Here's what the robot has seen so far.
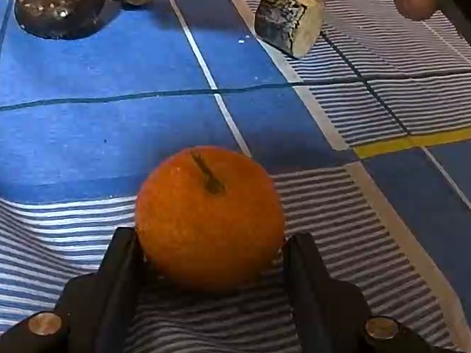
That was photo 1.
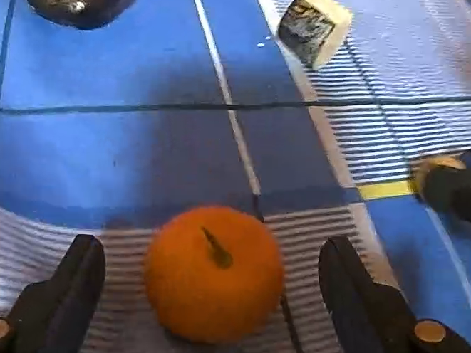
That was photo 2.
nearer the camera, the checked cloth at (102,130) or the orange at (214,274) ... orange
